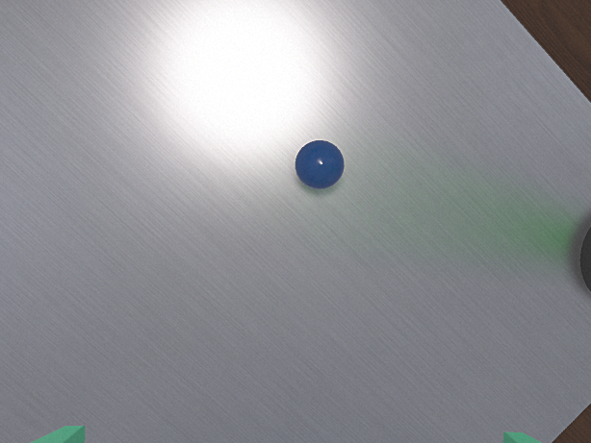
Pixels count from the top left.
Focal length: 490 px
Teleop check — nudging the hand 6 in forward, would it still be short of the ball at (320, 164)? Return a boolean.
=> True
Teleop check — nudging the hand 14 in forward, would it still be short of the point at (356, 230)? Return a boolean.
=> False
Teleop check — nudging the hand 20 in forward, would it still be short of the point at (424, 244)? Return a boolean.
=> False
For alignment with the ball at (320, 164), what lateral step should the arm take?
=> 0.016 m right, roughly.
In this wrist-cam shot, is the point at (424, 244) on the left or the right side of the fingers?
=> It's right for the point at (424, 244).
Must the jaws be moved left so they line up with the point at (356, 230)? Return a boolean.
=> False
